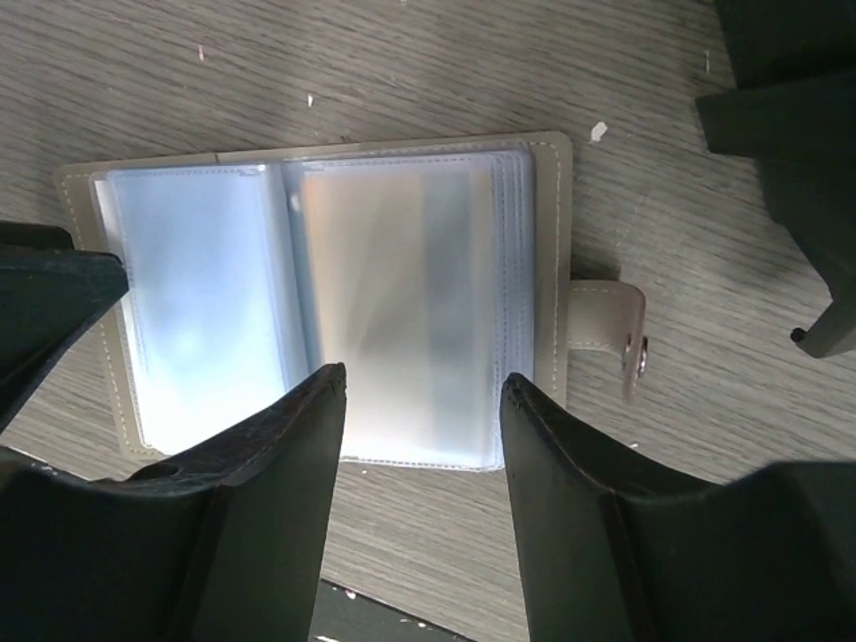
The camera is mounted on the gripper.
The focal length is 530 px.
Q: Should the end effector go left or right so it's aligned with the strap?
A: To line up with the strap, the gripper must shift right.
